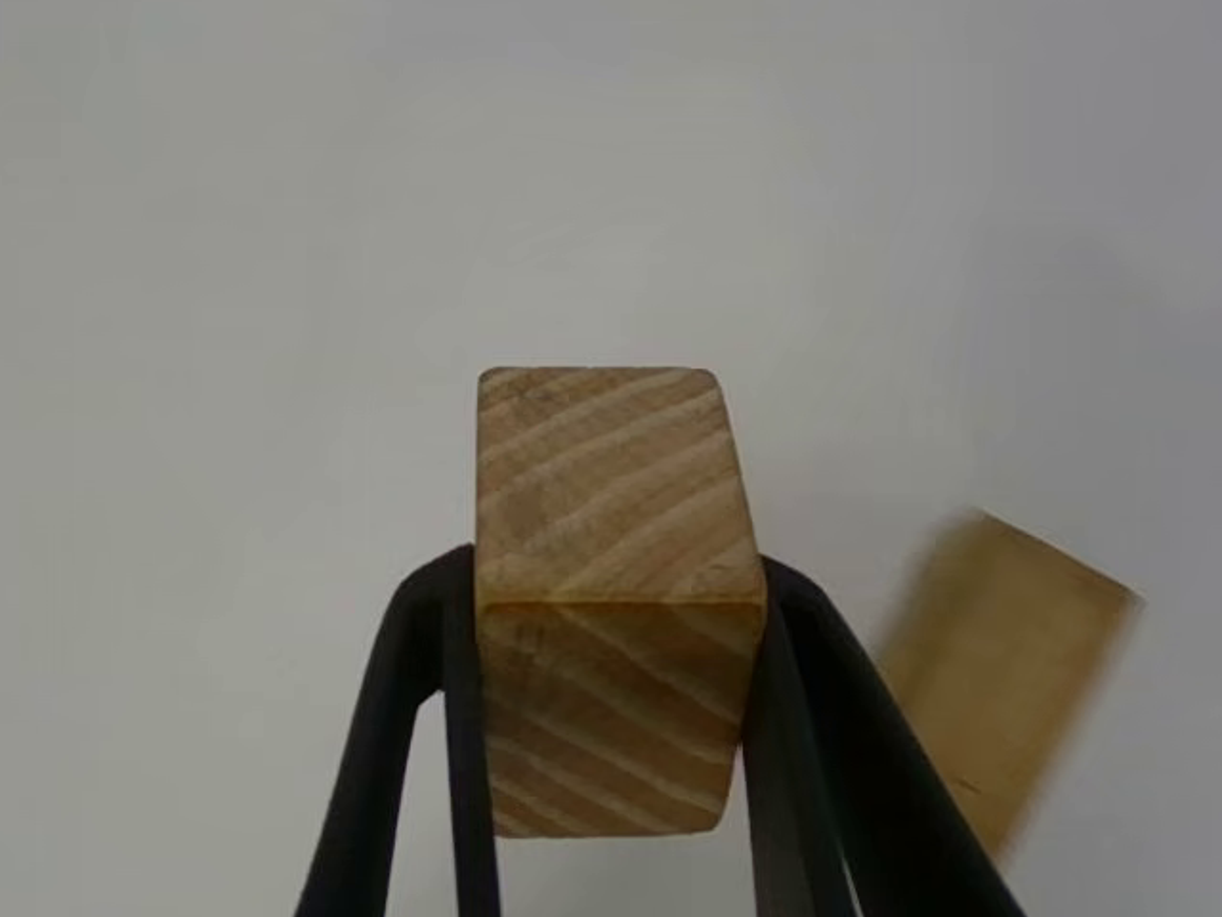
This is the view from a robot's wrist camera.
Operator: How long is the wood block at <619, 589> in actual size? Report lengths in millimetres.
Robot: Looks like 47 mm.
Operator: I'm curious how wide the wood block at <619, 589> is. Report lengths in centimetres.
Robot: roughly 2.4 cm
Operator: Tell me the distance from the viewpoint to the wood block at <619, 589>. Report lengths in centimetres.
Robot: Depth: 10.5 cm.
